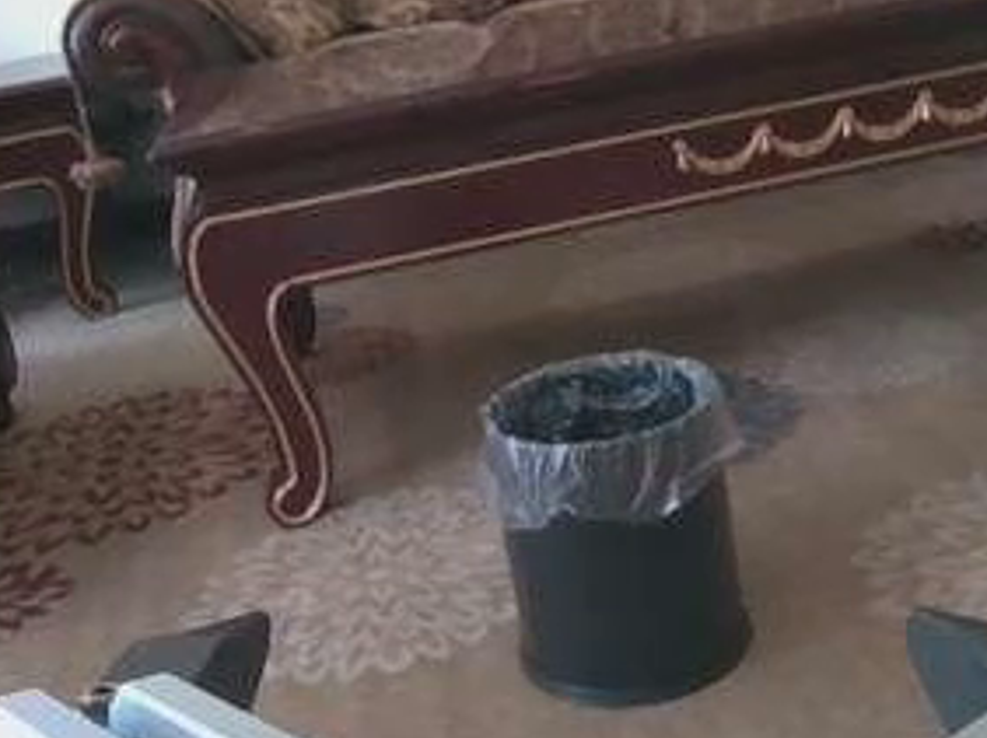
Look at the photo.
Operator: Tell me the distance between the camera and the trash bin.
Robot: ~1.2 m
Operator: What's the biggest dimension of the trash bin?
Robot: ~0.3 m
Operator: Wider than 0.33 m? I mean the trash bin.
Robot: no
